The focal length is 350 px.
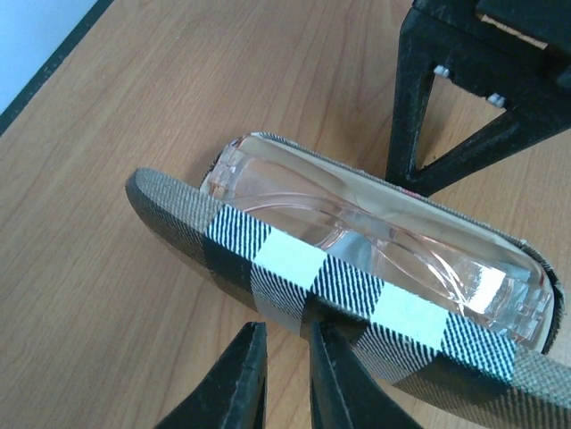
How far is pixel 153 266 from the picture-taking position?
0.176m

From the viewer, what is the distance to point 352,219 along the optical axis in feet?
0.501

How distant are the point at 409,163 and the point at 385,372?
0.306ft

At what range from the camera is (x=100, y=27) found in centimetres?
24.0

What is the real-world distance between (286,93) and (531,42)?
0.128 meters

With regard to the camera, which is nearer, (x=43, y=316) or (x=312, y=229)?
(x=312, y=229)

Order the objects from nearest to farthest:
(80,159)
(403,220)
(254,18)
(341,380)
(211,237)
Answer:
(341,380) → (211,237) → (403,220) → (80,159) → (254,18)

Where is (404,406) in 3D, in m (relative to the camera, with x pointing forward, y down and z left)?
(0.146, 0.080, -0.052)

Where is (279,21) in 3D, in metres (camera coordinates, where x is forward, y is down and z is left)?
(0.228, -0.127, 0.002)

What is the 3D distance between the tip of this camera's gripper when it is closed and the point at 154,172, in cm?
6.2

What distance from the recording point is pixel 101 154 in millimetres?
203

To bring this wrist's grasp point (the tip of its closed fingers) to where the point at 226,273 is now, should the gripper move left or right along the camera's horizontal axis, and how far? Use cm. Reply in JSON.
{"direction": "left", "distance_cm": 1.8}

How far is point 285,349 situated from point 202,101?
0.148 m

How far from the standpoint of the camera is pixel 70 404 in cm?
15.7

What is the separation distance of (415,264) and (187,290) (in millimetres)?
106

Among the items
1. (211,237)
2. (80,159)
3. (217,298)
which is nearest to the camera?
(211,237)

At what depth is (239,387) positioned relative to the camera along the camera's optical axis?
0.201 ft

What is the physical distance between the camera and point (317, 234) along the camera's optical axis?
0.490 ft

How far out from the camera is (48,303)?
17.4 cm

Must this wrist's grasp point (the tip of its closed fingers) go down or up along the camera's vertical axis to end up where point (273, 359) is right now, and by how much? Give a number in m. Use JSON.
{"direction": "down", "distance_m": 0.030}

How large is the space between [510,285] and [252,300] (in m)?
0.094

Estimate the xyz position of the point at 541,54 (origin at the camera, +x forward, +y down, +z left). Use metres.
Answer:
(0.102, -0.047, -0.076)

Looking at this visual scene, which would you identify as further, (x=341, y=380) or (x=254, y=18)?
(x=254, y=18)

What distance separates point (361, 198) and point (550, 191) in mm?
101

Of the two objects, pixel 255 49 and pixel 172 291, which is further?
pixel 255 49

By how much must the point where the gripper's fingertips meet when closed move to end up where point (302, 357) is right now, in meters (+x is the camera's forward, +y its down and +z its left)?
(0.061, 0.029, -0.007)

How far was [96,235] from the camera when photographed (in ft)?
0.607
